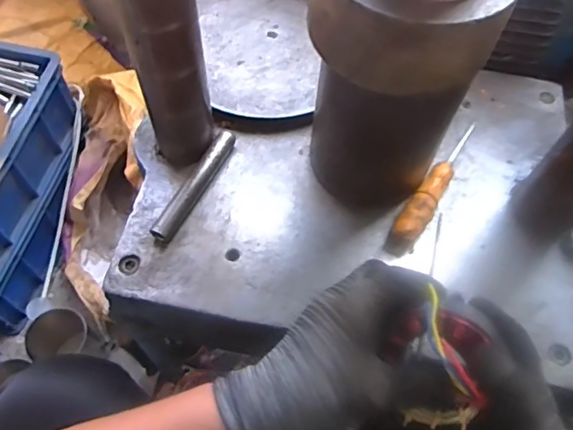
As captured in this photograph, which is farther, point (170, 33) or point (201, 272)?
point (201, 272)

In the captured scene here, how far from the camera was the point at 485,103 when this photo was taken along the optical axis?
62.0 cm

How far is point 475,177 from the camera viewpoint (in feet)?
1.889

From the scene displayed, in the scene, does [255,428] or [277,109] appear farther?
[277,109]

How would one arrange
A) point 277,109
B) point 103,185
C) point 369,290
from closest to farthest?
point 369,290 → point 277,109 → point 103,185

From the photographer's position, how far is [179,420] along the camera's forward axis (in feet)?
1.208

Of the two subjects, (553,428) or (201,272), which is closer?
(553,428)

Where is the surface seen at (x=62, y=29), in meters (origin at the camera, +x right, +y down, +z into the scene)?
(-0.448, -0.372, 1.025)

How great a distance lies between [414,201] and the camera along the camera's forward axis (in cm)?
52.6

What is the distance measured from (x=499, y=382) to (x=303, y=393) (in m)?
0.125

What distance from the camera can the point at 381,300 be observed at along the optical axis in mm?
364

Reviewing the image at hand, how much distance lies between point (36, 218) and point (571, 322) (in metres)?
0.805

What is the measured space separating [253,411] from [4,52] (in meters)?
0.778

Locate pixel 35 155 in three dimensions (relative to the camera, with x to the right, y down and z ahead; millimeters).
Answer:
(-425, -100, 869)

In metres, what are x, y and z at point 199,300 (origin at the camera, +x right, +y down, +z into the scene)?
(-0.084, 0.083, 0.497)

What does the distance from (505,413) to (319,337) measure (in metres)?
0.126

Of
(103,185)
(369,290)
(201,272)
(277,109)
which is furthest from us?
(103,185)

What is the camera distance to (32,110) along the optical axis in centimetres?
79.8

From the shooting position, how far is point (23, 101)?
81.9 centimetres

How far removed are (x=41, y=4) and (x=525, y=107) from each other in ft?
3.077

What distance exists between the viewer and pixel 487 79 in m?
0.631

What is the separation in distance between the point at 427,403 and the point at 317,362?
8.3 cm

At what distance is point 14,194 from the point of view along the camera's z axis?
84.1 cm
